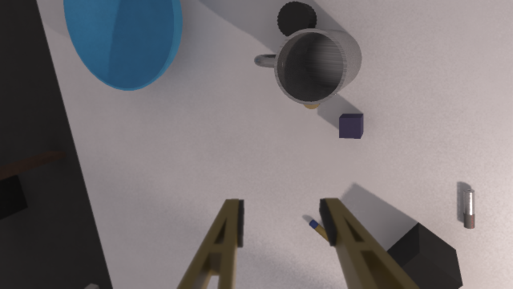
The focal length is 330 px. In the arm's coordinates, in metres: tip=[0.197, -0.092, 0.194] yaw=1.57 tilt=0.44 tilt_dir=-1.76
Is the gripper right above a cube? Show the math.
Cube: at (351, 125)
Going straight down, the gripper lands at: (370, 88)
Gap right in the image ≈ -0.014 m
Gap up in the image ≈ -0.039 m
Image right, in the arm's axes = (cos(yaw), sin(yaw)) = (cos(1.57), sin(1.57)) = (0.001, 1.000)
Image up, in the arm's axes = (-sin(yaw), cos(yaw)) = (-1.000, 0.001)
Move = gap right * image right + gap up * image up = -0.014 * (0.001, 1.000) + (-0.039) * (-1.000, 0.001) = (0.039, -0.014) m
Target = tip + move = (0.197, -0.092) + (0.039, -0.014) = (0.236, -0.106) m
Length of the move = sqrt(0.039^2 + (-0.014)^2) = 0.041 m
Lined up (within 0.02 m)? 0.041 >= 0.02, so no
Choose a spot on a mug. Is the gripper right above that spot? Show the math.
Mug: at (314, 64)
Going straight down, the gripper lands at: (370, 88)
Gap right in the image ≈ -0.065 m
Gap up in the image ≈ 0.025 m
Image right, in the arm's axes = (cos(yaw), sin(yaw)) = (cos(1.57), sin(1.57)) = (0.001, 1.000)
Image up, in the arm's axes = (-sin(yaw), cos(yaw)) = (-1.000, 0.001)
Move = gap right * image right + gap up * image up = -0.065 * (0.001, 1.000) + 0.025 * (-1.000, 0.001) = (-0.025, -0.065) m
Target = tip + move = (0.197, -0.092) + (-0.025, -0.065) = (0.172, -0.157) m
Length of the move = sqrt((-0.025)^2 + (-0.065)^2) = 0.070 m
Lined up (within 0.02 m)? 0.070 >= 0.02, so no
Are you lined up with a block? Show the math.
Block: at (427, 259)
Going straight down, the gripper lands at: (370, 88)
Gap right in the image ≈ 0.078 m
Gap up in the image ≈ -0.162 m
Image right, in the arm's axes = (cos(yaw), sin(yaw)) = (cos(1.57), sin(1.57)) = (0.001, 1.000)
Image up, in the arm's axes = (-sin(yaw), cos(yaw)) = (-1.000, 0.001)
Move = gap right * image right + gap up * image up = 0.078 * (0.001, 1.000) + (-0.162) * (-1.000, 0.001) = (0.162, 0.078) m
Target = tip + move = (0.197, -0.092) + (0.162, 0.078) = (0.359, -0.014) m
Length of the move = sqrt(0.162^2 + 0.078^2) = 0.180 m
Lined up (within 0.02 m)? 0.180 >= 0.02, so no
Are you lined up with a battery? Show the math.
Battery: at (469, 208)
Going straight down, the gripper lands at: (370, 88)
Gap right in the image ≈ 0.115 m
Gap up in the image ≈ -0.121 m
Image right, in the arm's axes = (cos(yaw), sin(yaw)) = (cos(1.57), sin(1.57)) = (0.001, 1.000)
Image up, in the arm's axes = (-sin(yaw), cos(yaw)) = (-1.000, 0.001)
Move = gap right * image right + gap up * image up = 0.115 * (0.001, 1.000) + (-0.121) * (-1.000, 0.001) = (0.121, 0.115) m
Target = tip + move = (0.197, -0.092) + (0.121, 0.115) = (0.318, 0.023) m
Length of the move = sqrt(0.121^2 + 0.115^2) = 0.167 m
Lined up (within 0.02 m)? 0.167 >= 0.02, so no
